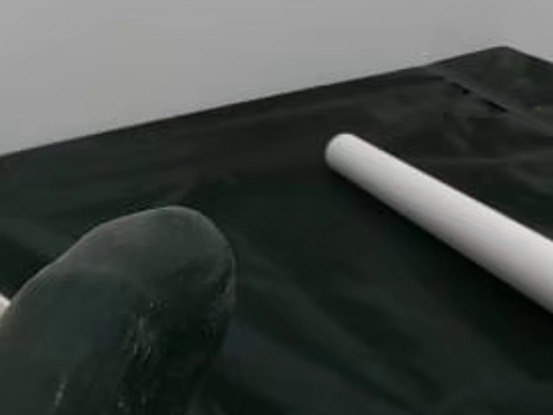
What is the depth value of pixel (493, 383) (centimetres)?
37.1 cm
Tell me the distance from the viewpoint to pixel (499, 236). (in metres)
0.425 m
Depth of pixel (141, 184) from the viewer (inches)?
20.6 in
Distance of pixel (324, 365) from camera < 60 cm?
yes
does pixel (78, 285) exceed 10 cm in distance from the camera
no
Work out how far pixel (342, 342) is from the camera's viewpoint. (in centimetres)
40.1 cm
